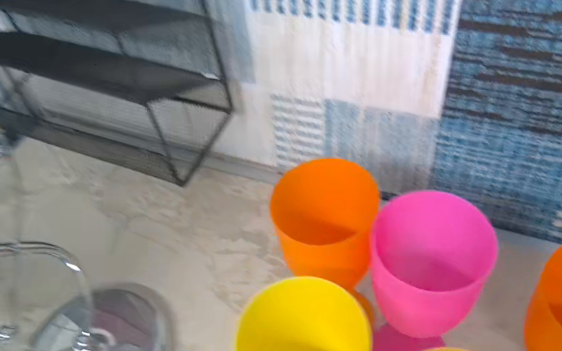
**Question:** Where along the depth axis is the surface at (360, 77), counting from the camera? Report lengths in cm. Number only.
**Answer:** 50.7

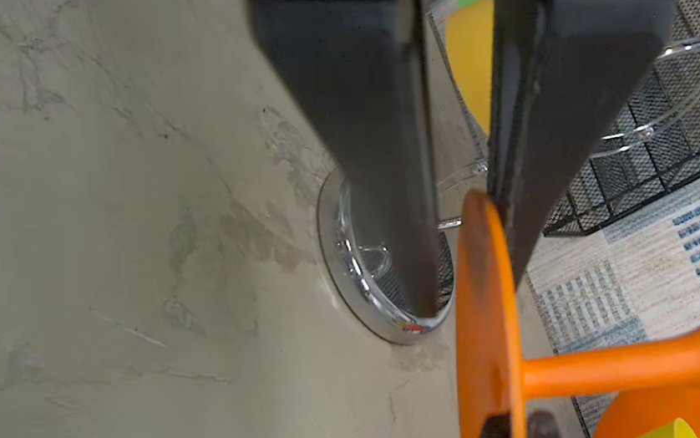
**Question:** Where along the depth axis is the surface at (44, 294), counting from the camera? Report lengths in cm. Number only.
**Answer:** 29.7

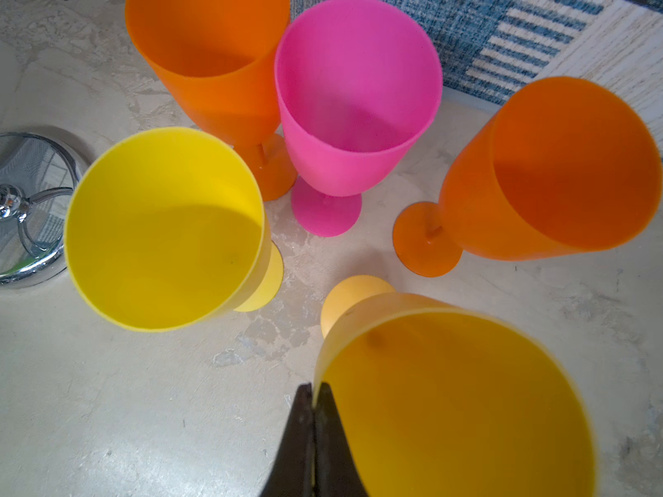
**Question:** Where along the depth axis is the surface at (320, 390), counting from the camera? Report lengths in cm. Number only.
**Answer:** 8.8

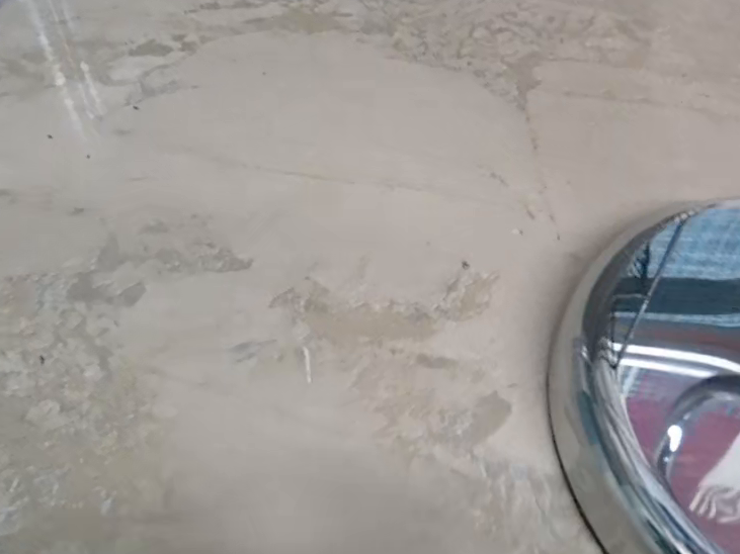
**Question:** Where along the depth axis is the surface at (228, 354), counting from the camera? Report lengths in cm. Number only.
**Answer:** 21.4

